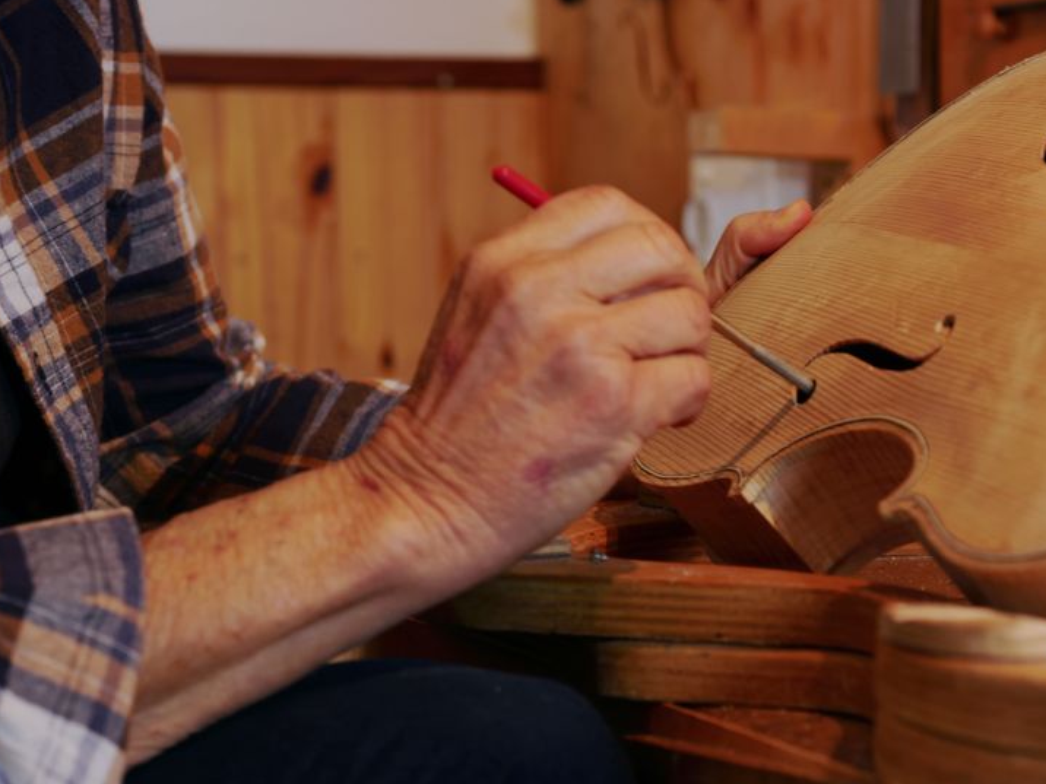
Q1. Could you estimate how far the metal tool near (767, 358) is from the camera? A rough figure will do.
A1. It's 103 cm away.

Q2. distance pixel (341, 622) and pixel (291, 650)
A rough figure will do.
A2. Around 2 cm, point to point.

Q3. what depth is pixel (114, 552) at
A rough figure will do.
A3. Close to 91 cm.

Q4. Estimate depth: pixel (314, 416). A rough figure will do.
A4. The depth is 126 cm.

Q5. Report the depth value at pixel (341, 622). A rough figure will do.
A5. About 94 cm from the camera.

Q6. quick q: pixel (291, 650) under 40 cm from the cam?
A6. No.

